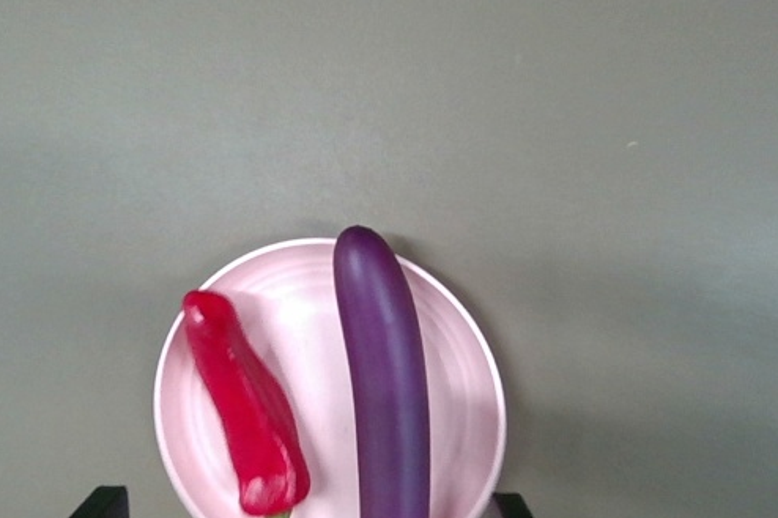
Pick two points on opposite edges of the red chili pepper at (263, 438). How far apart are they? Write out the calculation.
Real span ≈ 3.8 cm
Endpoints: (229, 449), (295, 429)
Apparent span = √((295 - 229)² + (449 - 429)²) = 69 px
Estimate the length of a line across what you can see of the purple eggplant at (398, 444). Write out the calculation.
Real span ≈ 3.5 cm
Endpoints: (358, 447), (429, 442)
Apparent span = √((429 - 358)² + (447 - 442)²) = 71 px
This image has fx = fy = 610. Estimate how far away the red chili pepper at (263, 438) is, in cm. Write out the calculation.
Distance from the camera = focal length × real span / apparent span = 610 × 3.8 / 69 = 33.6 cm
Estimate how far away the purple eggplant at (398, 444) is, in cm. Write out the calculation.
Distance from the camera = focal length × real span / apparent span = 610 × 3.5 / 71 = 30.1 cm
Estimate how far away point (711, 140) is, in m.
0.315
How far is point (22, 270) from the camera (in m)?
0.392
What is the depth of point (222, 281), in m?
0.344
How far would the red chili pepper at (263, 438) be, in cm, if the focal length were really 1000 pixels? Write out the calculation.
Distance from the camera = focal length × real span / apparent span = 1000 × 3.8 / 69 = 55.1 cm
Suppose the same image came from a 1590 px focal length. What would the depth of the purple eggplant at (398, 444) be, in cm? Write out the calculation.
Distance from the camera = focal length × real span / apparent span = 1590 × 3.5 / 71 = 78.4 cm
